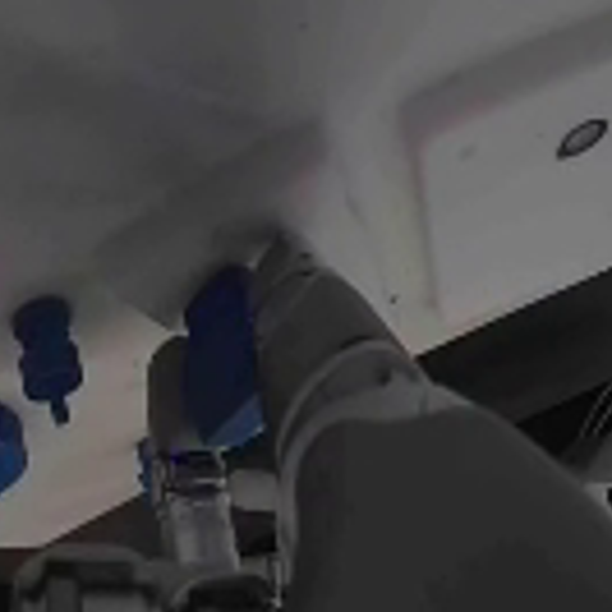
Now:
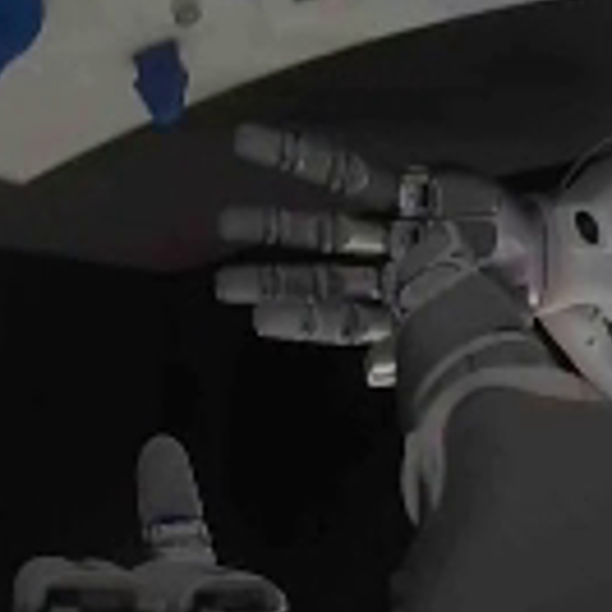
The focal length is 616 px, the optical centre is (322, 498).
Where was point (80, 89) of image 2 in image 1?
[87, 476]
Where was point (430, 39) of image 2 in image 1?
[444, 351]
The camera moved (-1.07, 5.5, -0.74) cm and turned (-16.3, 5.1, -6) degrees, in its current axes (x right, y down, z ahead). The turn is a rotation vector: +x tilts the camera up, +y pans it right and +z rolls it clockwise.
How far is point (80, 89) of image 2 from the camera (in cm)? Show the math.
In image 1: (87, 476)
Lens distortion: too large to triangulate
Depth: about 23.3 cm
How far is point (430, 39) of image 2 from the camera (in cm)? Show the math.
In image 1: (444, 351)
Lens distortion: too large to triangulate
Depth: about 28.0 cm
